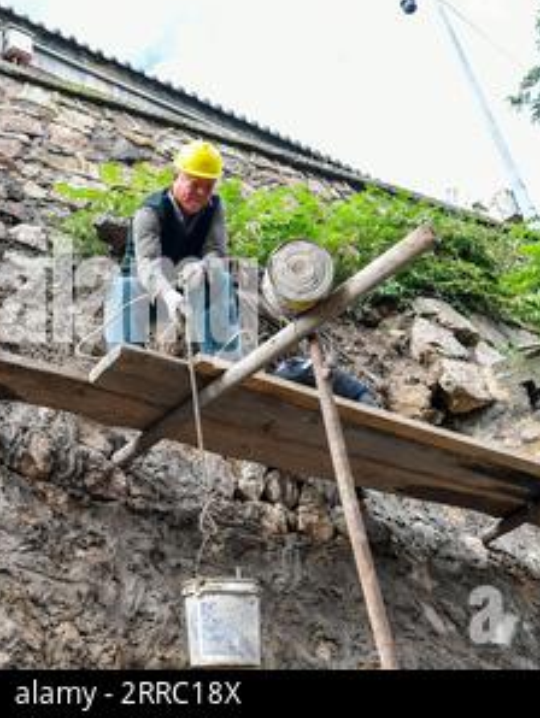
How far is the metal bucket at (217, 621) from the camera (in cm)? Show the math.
Endpoints: (221, 577), (221, 665)
Actual size ≈ 25.9 cm
Apparent size = 665 − 577 = 88 px
Focal length ≈ 1000 px
Distance from the camera = focal length × actual size / apparent size = 1000 × 25.9 / 88 = 294.3 cm
